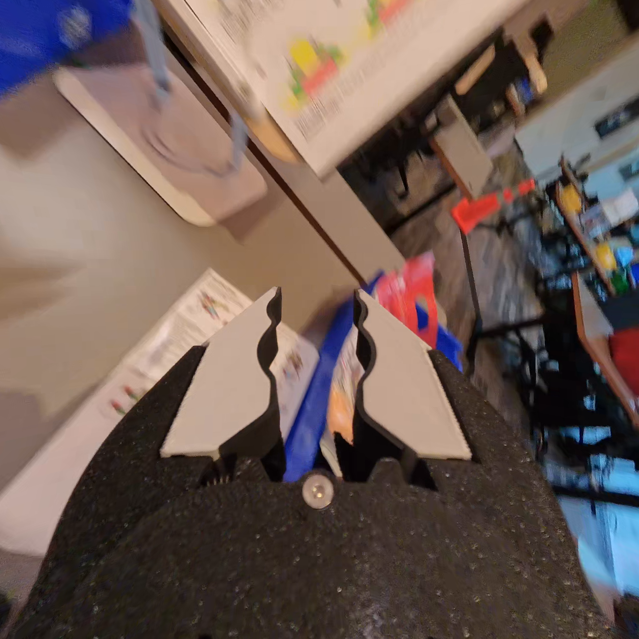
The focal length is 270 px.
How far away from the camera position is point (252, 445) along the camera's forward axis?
68mm

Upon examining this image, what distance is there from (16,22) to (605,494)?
160.1 centimetres

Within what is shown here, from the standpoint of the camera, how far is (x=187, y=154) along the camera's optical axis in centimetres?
37.2

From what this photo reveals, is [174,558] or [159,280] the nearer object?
[174,558]

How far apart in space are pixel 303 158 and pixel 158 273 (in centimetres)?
20.7

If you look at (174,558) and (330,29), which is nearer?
(174,558)

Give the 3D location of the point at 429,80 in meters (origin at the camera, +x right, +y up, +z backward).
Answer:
(0.100, 0.217, -0.243)

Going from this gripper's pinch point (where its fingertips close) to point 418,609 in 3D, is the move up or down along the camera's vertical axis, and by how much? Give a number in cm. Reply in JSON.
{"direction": "down", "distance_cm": 5.6}

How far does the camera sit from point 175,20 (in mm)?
228

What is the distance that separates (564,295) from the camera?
11.574 feet

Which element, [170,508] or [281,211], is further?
[281,211]

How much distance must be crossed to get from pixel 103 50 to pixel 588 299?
2708mm

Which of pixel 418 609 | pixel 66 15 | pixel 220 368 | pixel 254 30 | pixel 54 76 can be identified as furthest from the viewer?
pixel 54 76

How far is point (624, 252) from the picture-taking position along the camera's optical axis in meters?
4.516

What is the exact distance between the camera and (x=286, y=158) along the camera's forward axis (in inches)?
10.28

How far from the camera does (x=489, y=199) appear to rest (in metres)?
2.689

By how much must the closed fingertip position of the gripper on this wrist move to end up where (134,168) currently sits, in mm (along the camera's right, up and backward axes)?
(-229, 171, -178)

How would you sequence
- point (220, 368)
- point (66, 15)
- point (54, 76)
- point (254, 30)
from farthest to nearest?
point (54, 76) > point (66, 15) > point (254, 30) > point (220, 368)

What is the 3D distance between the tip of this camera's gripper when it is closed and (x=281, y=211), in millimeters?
350

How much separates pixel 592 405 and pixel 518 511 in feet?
10.951

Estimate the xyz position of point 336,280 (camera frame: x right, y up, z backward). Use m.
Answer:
(0.031, 0.070, -0.479)

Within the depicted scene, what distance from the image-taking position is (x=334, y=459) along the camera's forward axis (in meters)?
0.316

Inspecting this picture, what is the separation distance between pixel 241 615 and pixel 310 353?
351mm

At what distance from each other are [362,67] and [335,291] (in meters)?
0.289

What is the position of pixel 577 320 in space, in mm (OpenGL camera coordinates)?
(1586, -7, -1646)

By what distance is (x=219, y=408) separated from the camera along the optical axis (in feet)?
0.234

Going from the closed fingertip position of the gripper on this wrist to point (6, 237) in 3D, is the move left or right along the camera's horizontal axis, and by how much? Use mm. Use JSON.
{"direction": "left", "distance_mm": 290}
